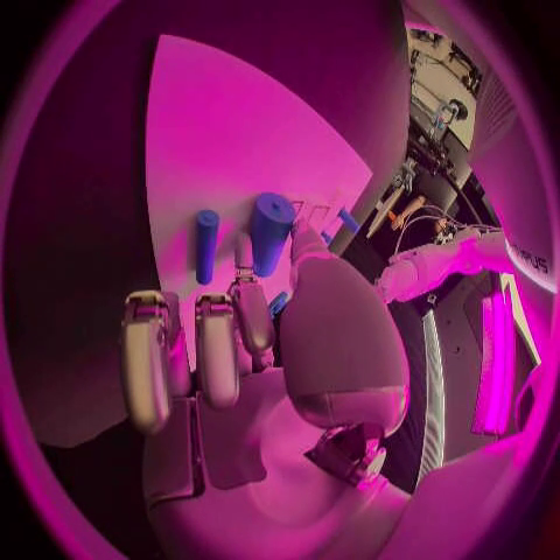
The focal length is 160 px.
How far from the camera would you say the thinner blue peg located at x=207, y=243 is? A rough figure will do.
The thinner blue peg located at x=207, y=243 sits about 9 cm away.
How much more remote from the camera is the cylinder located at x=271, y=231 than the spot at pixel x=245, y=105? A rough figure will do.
It's 5 cm deeper.
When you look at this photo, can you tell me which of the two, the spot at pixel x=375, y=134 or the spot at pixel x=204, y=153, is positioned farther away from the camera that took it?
I'd go with the spot at pixel x=375, y=134.
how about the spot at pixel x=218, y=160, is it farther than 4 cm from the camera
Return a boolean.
True
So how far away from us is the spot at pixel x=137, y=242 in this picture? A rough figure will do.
Estimated at 7 cm.
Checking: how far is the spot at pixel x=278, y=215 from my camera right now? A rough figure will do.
12 cm from the camera.
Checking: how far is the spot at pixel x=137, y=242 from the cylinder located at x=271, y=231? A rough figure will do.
Straight line: 9 cm.
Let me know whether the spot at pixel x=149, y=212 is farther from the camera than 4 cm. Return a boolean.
True
